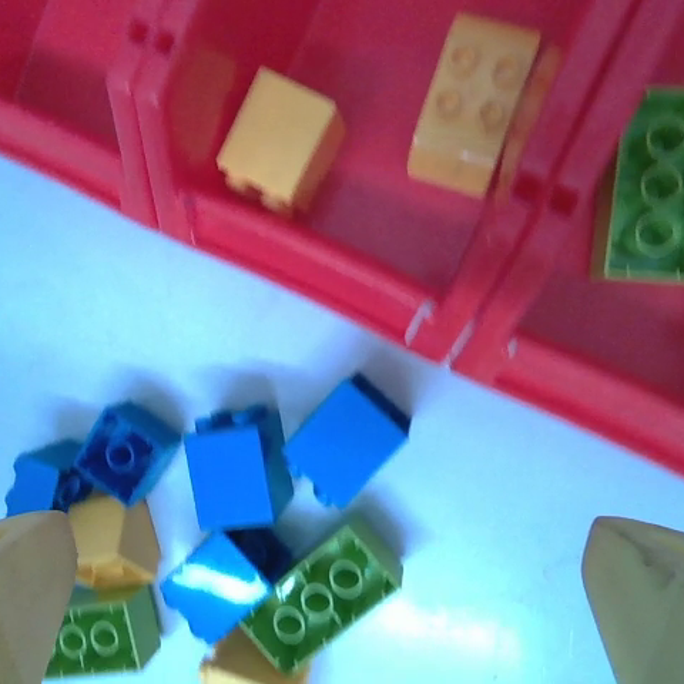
A guess about which side of the green lego at (352, 570) the lime green brick at (109, 633) is on turned out correct. Which side was guessed, left or right?
Answer: Left.
Which vertical edge of the picture, right or left, is furthest from the lime green brick at (109, 633)?
Answer: Right.
